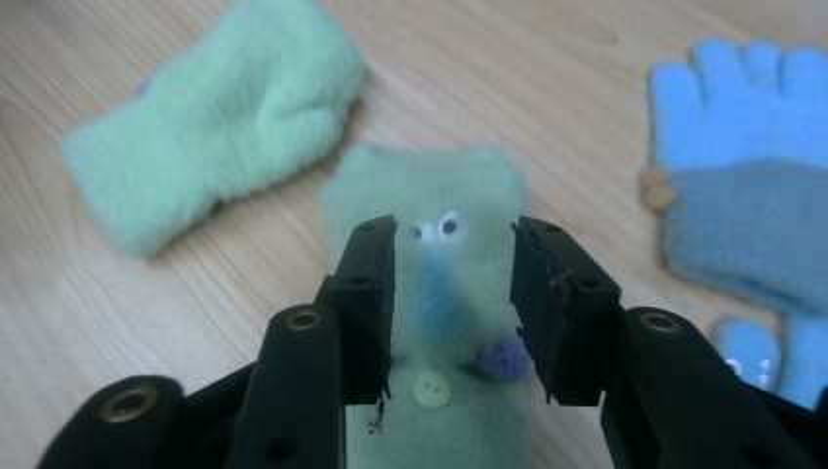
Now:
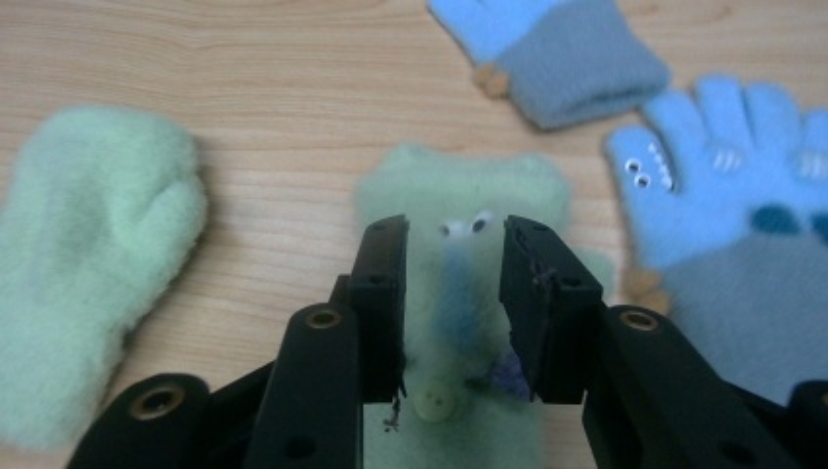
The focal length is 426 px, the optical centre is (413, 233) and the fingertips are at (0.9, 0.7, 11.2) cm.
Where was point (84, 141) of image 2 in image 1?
[283, 27]
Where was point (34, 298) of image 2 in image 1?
[175, 132]
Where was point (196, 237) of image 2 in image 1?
[313, 161]
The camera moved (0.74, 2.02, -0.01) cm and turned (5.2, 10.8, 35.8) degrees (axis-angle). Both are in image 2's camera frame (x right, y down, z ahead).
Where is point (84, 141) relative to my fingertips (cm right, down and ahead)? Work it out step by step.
Match in image 1: (283, 27)
Lens distortion: small
Without the rotation = (283, 27) rotated by (-5.2, -10.8, -35.8) degrees = (104, 199)
Parallax in y = 199 - 141 = 58 px
Pixels from centre = 199 - 233 = -34 px
Depth = (focal length * move down - pixels from centre * move ahead) / parallax = (426 * 2.02 - (-34) * (-0.01)) / 58 = (860.52 - 0.34) / 58 = 860.18 / 58 = 14.8 cm
Right of the camera = (x - centre x) * depth / focal length = (84 - 413) * 14.8 / 426 = -11.4 cm
Down from the camera = (y - centre y) * depth / focal length = (141 - 233) * 14.8 / 426 = -3.2 cm
From the fingertips = (right, down, depth) - fingertips = (-11.4, -3.2, 14.8) - (0.9, 0.7, 11.2) = (-12.3, -3.9, 3.6) cm
If I closed now, would that point be between the fingertips? no
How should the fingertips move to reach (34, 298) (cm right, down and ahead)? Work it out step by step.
Match in image 1: (175, 132)
Lens distortion: small
Without the rotation = (175, 132) rotated by (-5.2, -10.8, -35.8) degrees = (56, 365)
Parallax in y = 365 - 298 = 67 px
Pixels from centre = 365 - 233 = 132 px
Depth = (focal length * move down - pixels from centre * move ahead) / parallax = (426 * 2.02 - 132 * (-0.01)) / 67 = (860.52 - (-1.32)) / 67 = 861.84 / 67 = 12.9 cm
Right of the camera = (x - centre x) * depth / focal length = (34 - 413) * 12.9 / 426 = -11.5 cm
Down from the camera = (y - centre y) * depth / focal length = (298 - 233) * 12.9 / 426 = 2.0 cm
From the fingertips = (right, down, depth) - fingertips = (-11.5, 2.0, 12.9) - (0.9, 0.7, 11.2) = (-12.4, 1.3, 1.7) cm
If I closed now, would that point be between the fingertips? no
